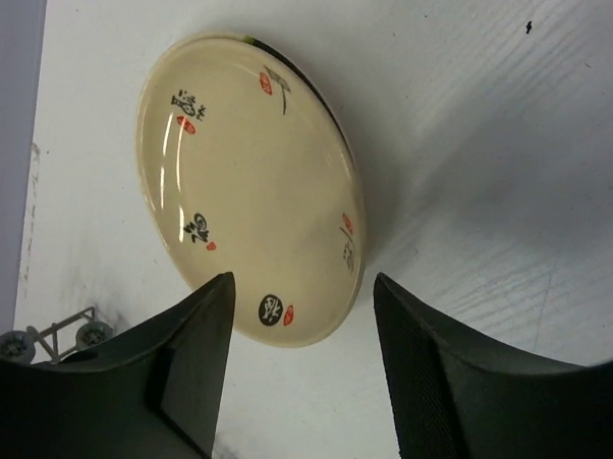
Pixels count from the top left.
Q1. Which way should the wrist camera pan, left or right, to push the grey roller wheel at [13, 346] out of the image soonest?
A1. right

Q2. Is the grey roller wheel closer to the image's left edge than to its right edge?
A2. yes

